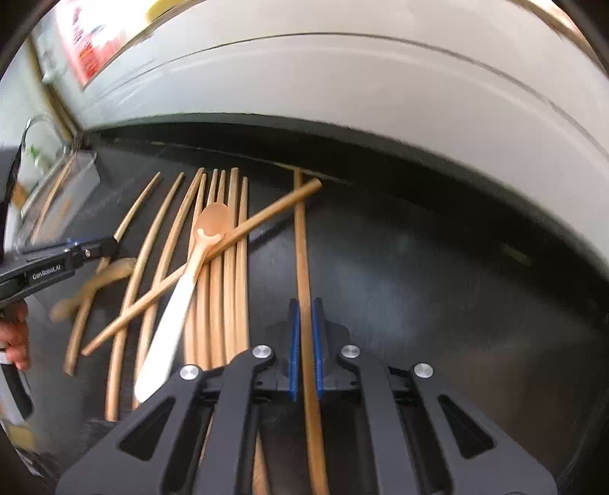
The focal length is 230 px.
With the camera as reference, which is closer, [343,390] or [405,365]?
[343,390]

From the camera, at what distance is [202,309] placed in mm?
118

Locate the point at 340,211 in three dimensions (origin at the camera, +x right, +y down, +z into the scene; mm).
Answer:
(24, -26, 155)

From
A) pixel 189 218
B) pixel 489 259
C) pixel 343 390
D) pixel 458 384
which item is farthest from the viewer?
pixel 189 218

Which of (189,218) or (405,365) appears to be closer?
(405,365)

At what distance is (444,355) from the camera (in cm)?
10.2

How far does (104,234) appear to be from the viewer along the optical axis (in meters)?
0.169

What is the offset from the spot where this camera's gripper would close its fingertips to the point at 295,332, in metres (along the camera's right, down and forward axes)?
(-0.005, -0.003, -0.037)

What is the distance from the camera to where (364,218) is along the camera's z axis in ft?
0.496

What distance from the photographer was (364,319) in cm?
11.9

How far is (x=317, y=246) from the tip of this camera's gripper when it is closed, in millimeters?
42

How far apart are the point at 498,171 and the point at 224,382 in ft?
0.647

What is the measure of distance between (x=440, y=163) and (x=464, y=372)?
132 mm

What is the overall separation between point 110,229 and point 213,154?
0.131m

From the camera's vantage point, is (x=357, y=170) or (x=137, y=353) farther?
(x=357, y=170)

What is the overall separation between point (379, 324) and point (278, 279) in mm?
61

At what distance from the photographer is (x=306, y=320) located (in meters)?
0.115

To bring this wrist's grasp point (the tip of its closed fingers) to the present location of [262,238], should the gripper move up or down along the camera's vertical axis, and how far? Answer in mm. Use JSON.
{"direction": "up", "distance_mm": 44}

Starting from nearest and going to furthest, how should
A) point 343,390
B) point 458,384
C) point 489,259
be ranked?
point 343,390 → point 458,384 → point 489,259

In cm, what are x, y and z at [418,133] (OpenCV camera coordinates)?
(7.8, -8.1, 13.3)

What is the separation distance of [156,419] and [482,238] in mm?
205

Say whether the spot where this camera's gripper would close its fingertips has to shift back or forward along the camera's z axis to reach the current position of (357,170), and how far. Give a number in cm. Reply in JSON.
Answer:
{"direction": "forward", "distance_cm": 3.4}

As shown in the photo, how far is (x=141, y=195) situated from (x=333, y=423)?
243 millimetres

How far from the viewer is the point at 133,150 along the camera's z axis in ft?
0.830

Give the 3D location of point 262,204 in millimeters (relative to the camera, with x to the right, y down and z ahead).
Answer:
(-31, -33, 162)

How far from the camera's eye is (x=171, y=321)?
110mm

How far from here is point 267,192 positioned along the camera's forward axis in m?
0.168
